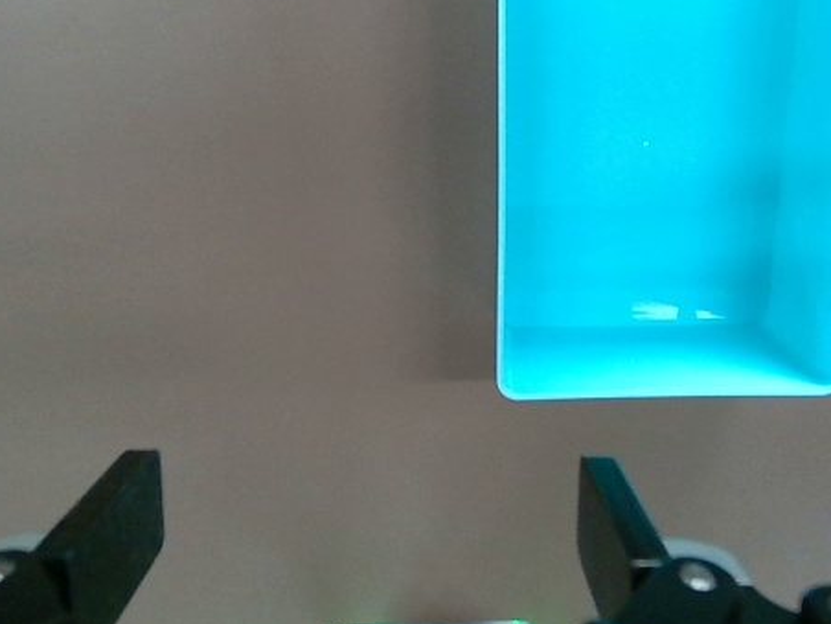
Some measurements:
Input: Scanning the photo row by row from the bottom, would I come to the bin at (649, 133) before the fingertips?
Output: no
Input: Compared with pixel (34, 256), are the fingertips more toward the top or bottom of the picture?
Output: bottom
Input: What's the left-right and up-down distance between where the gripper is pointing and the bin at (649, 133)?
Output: 7.5 in right, 2.9 in up
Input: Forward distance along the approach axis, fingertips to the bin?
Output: 15.7 in
